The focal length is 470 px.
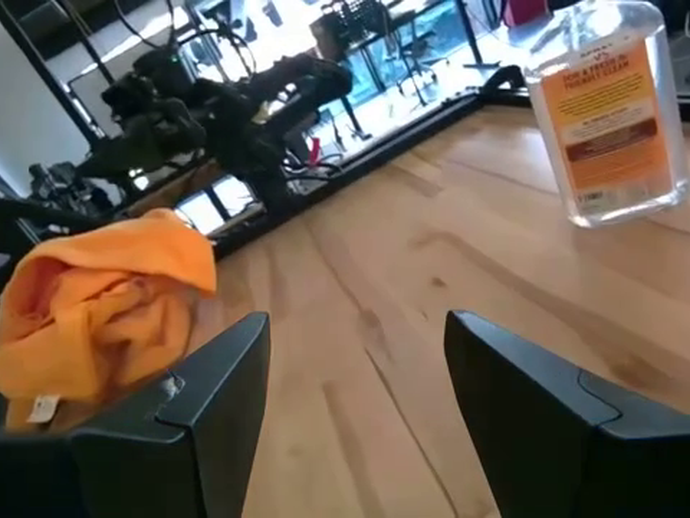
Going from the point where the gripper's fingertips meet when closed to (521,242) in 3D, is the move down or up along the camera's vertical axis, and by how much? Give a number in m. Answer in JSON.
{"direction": "up", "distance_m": 0.032}

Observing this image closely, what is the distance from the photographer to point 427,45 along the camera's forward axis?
424.3 centimetres

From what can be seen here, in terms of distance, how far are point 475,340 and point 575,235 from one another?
13.04 inches

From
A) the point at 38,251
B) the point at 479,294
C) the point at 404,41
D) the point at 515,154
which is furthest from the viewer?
the point at 404,41

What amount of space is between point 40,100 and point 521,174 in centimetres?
393.9

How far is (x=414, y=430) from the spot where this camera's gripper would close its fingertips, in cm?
20.6

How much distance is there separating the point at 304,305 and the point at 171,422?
432 mm

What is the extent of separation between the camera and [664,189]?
34.9cm

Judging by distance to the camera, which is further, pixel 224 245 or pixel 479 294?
pixel 224 245

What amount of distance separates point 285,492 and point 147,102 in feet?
1.551

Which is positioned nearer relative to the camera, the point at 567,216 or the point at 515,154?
the point at 567,216

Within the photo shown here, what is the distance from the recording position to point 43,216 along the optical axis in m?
0.672

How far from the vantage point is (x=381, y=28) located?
4.084 metres

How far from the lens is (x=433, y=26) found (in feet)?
13.815

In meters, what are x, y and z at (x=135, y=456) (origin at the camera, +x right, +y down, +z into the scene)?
(-0.019, 0.018, 0.041)

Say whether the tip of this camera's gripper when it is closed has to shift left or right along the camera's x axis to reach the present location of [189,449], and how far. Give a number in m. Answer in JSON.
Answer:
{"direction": "left", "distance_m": 0.024}

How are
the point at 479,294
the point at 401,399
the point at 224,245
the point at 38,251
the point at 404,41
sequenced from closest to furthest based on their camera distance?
the point at 401,399
the point at 479,294
the point at 38,251
the point at 224,245
the point at 404,41

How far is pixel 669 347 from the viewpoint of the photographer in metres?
0.262

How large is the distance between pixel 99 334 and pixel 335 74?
0.595 metres

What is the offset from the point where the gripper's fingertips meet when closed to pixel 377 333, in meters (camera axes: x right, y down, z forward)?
(0.021, 0.043, 0.283)

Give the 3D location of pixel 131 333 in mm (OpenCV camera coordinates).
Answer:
(-224, 78, 482)

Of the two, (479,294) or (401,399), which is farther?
(479,294)

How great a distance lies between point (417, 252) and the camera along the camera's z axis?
0.473 meters

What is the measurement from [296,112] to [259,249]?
24.4 centimetres

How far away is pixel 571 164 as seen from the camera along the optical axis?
35.3 centimetres

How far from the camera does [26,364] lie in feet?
1.449

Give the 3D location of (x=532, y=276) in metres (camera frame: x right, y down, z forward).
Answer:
(0.142, 0.014, 0.363)
